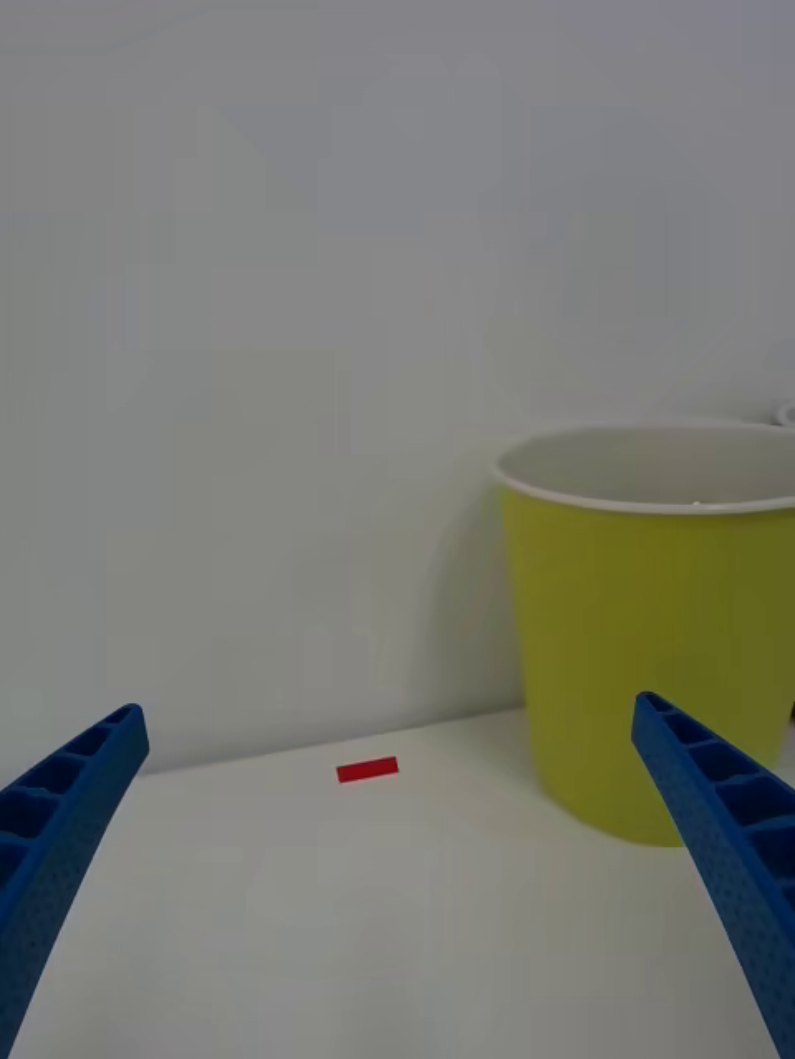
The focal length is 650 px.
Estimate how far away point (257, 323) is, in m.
0.420
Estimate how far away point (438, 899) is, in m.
0.383
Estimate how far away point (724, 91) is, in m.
0.431
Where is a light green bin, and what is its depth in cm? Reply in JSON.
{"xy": [664, 662], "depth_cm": 34.6}
